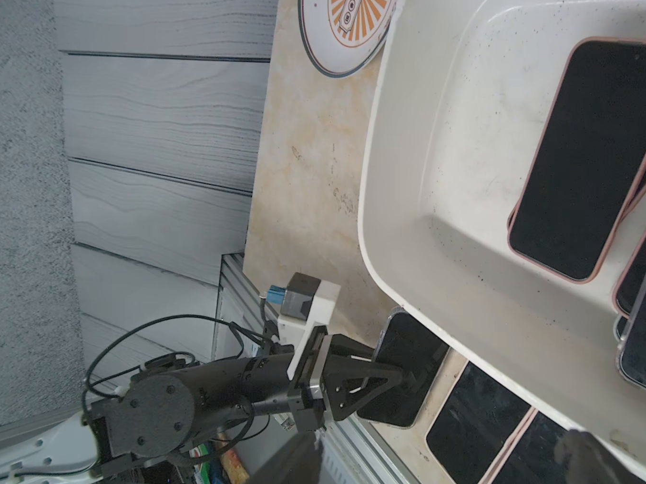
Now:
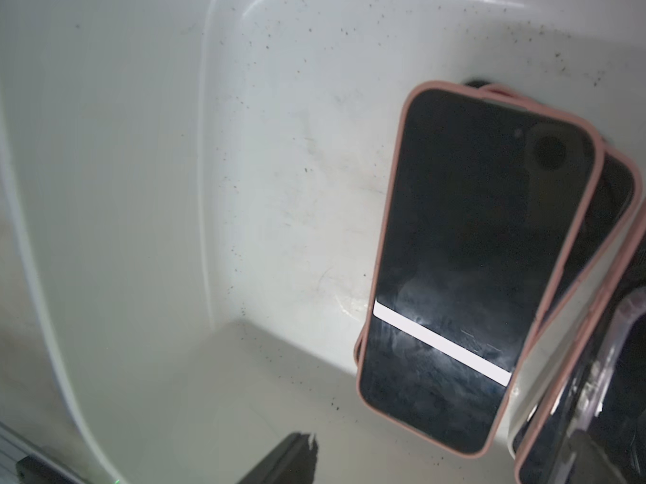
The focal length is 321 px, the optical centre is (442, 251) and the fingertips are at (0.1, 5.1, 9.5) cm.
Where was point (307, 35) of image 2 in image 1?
[513, 36]
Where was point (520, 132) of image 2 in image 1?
[638, 56]
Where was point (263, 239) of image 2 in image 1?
[459, 160]
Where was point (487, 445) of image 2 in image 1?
[594, 272]
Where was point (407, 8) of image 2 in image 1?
[576, 13]
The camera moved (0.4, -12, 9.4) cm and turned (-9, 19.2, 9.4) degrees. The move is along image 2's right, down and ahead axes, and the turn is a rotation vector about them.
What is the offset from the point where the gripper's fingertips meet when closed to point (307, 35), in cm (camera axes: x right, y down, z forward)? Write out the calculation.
Same point in image 1: (513, 36)
Lens distortion: small, but non-square pixels can throw off triangulation
Estimated depth: about 14.9 cm
Right of the camera: about -6.3 cm
Down from the camera: about -9.4 cm
Offset = (right, down, depth) - fingertips = (-6.3, -9.4, 14.9) - (0.1, 5.1, 9.5) = (-6.4, -14.5, 5.4) cm
Between the fingers? no
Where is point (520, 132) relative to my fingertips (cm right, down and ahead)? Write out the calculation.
Same point in image 1: (638, 56)
Lens distortion: small, but non-square pixels can throw off triangulation
Estimated depth: about 10.8 cm
Right of the camera: about 2.6 cm
Down from the camera: about -3.8 cm
Offset = (right, down, depth) - fingertips = (2.6, -3.8, 10.8) - (0.1, 5.1, 9.5) = (2.5, -8.9, 1.3) cm
Between the fingers? no
